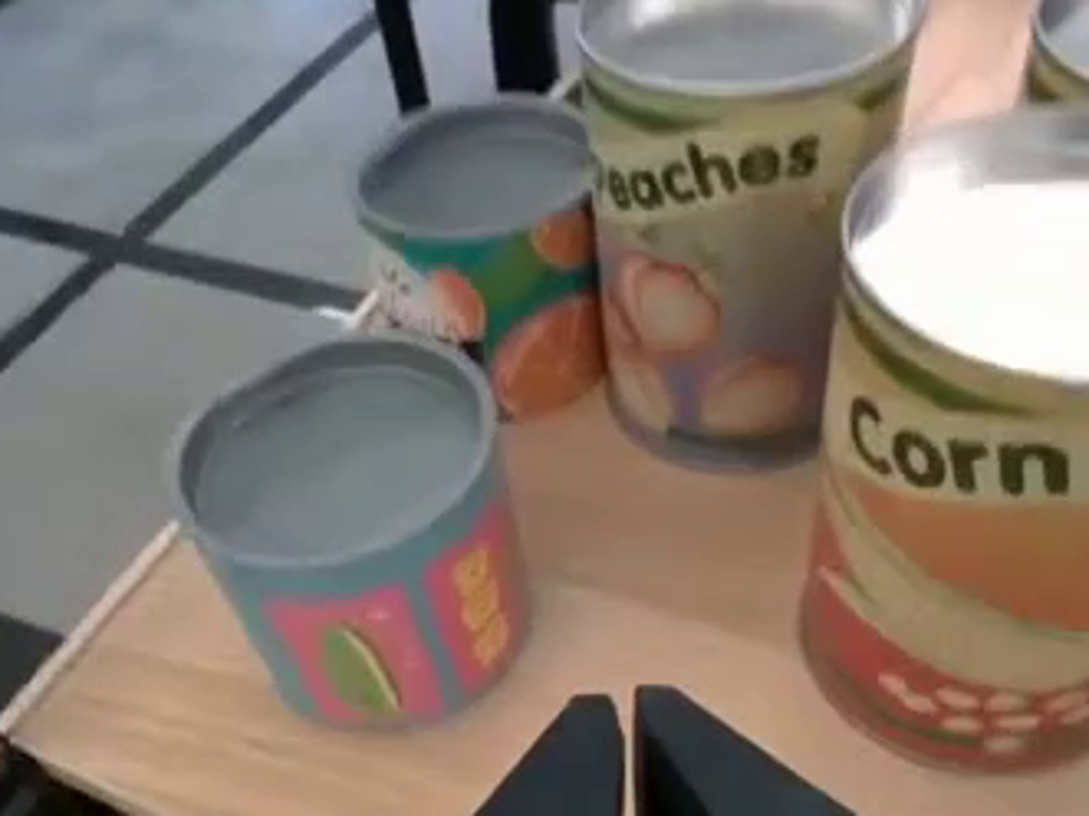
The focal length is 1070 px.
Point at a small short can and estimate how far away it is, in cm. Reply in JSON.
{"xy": [353, 541], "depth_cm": 20.3}
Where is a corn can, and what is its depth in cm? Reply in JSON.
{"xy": [1064, 442], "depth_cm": 14.1}
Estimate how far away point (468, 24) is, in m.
2.41
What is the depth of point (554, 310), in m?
0.26
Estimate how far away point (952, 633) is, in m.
0.17
